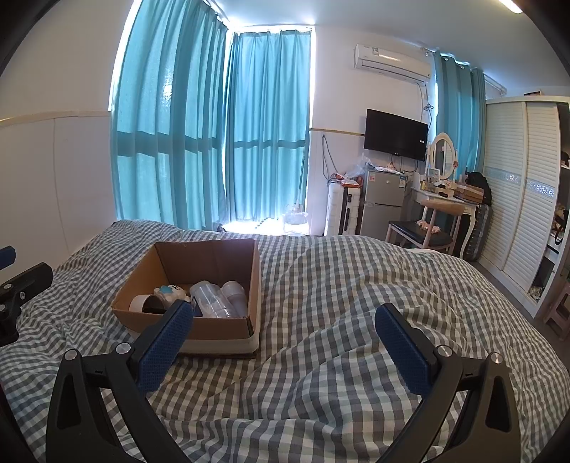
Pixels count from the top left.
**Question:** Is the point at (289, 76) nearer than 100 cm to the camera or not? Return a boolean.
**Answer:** False

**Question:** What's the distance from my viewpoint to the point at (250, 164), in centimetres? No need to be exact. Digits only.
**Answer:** 233

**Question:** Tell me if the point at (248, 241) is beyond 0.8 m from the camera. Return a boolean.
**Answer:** False

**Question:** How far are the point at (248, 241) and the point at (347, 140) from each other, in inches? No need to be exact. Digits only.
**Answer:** 81

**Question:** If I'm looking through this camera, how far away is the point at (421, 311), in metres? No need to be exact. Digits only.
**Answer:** 0.25

